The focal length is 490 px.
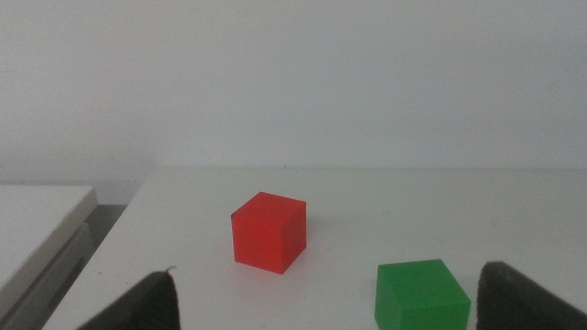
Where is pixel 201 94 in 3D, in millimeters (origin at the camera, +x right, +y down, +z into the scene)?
(-116, -88, 627)

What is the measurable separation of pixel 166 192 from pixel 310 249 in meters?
0.217

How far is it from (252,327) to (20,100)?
0.451 m

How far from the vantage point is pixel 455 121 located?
63.1 centimetres

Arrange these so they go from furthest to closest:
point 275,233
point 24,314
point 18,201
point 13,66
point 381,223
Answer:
point 13,66, point 18,201, point 381,223, point 24,314, point 275,233

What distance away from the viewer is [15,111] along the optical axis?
64.4cm

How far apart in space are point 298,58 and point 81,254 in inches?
13.59

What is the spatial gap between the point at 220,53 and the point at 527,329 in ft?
1.823

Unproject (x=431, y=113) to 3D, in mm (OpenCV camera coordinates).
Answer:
(177, -66, 628)

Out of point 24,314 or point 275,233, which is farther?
point 24,314

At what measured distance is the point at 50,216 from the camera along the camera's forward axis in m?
0.547

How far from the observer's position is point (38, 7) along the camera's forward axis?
0.588m

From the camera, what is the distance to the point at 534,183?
0.615m

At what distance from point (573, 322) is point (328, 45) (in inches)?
21.30

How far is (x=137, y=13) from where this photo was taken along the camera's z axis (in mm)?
588

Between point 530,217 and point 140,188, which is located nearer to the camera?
point 530,217

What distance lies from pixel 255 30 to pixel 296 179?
19.1 cm

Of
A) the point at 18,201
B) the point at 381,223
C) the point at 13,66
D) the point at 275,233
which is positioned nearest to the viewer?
the point at 275,233

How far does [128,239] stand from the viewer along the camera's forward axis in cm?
51.5

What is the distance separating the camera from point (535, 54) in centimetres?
59.3

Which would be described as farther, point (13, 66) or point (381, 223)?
point (13, 66)

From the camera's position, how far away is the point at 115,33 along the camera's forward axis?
1.962 feet

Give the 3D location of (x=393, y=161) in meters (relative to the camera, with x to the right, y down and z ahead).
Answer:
(0.134, -0.005, 0.657)
